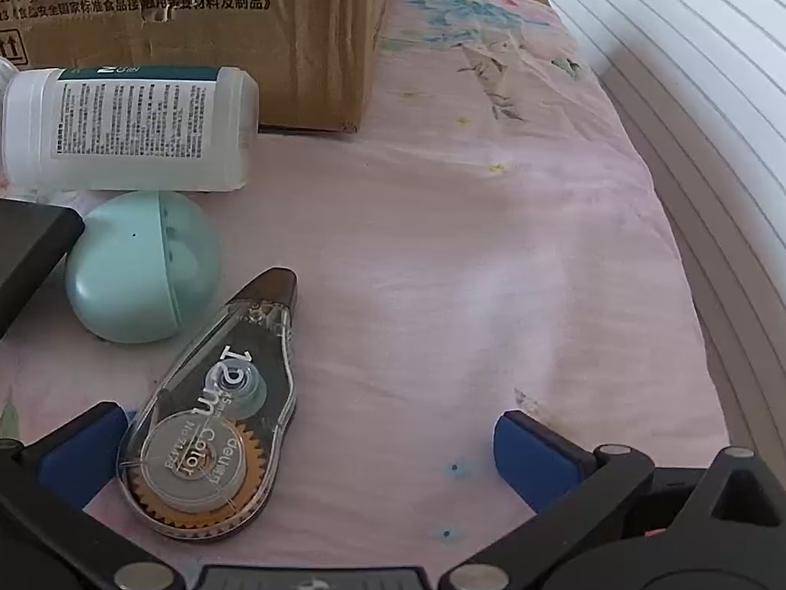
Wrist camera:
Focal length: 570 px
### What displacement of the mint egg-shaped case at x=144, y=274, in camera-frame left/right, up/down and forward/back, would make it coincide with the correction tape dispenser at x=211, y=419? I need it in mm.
right 24 mm, down 36 mm and back 24 mm

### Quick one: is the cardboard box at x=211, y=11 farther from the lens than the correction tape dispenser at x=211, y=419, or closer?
farther

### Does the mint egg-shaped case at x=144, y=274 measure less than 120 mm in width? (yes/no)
yes

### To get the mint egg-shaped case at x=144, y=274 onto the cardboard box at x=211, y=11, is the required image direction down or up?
up

